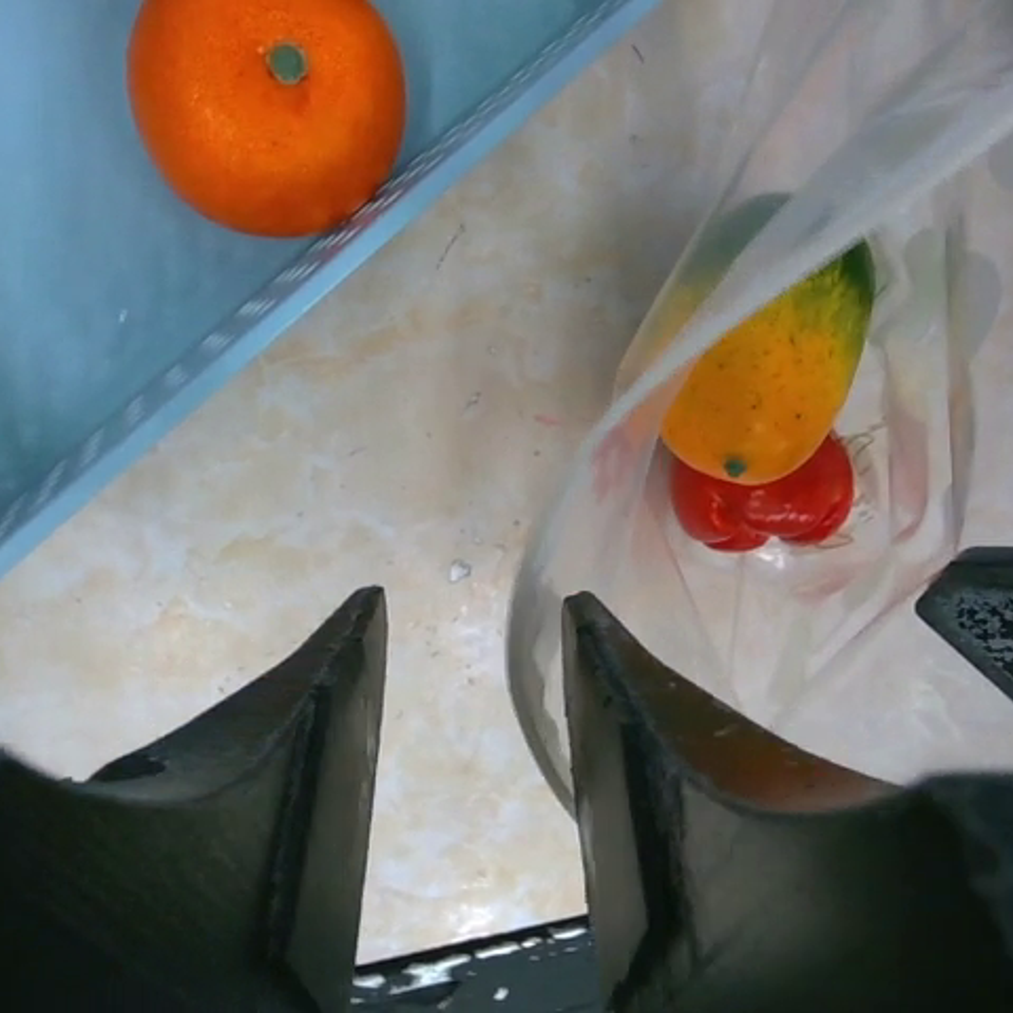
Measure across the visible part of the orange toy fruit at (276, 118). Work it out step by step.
Real size: about 7.3 cm
Edges: (136, 118), (404, 118)
Apparent size = 404 - 136 = 268 px
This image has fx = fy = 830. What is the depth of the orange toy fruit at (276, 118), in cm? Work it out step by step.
Distance = focal length * real size / apparent size = 830 * 7.3 / 268 = 22.6 cm
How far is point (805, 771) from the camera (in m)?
0.072
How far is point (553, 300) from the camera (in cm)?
31.3
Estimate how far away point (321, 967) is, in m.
0.089
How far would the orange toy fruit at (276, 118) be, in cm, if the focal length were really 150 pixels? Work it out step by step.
Distance = focal length * real size / apparent size = 150 * 7.3 / 268 = 4.1 cm
